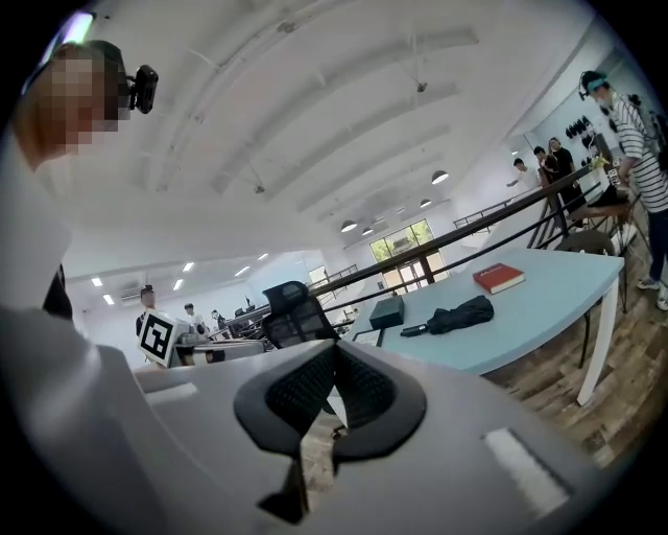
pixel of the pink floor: pink floor not found
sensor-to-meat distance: not in the image
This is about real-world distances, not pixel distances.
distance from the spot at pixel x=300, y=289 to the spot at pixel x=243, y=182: 3.25 meters
